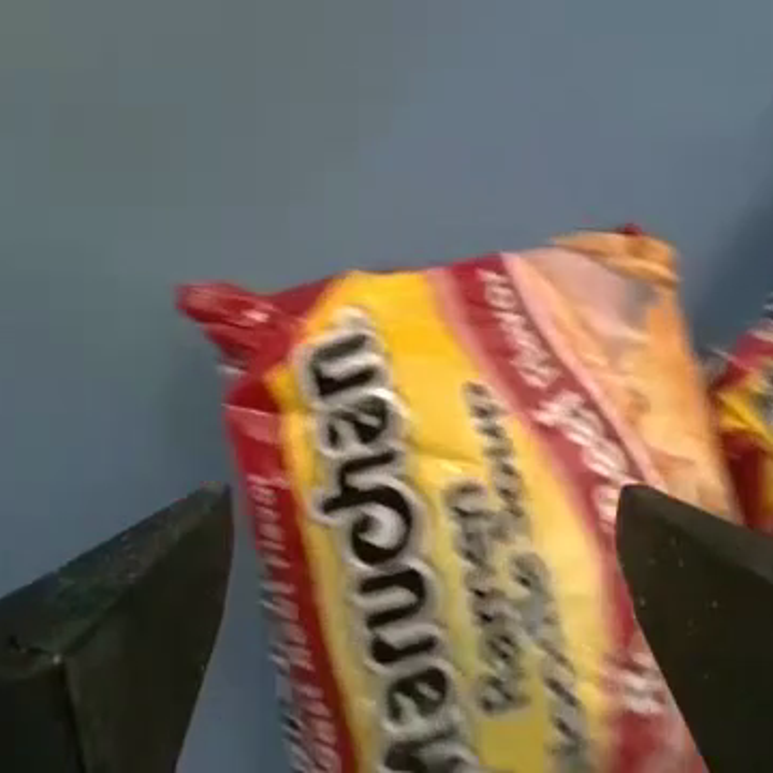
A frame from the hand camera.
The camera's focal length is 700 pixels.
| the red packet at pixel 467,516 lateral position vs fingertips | right by 7 mm |
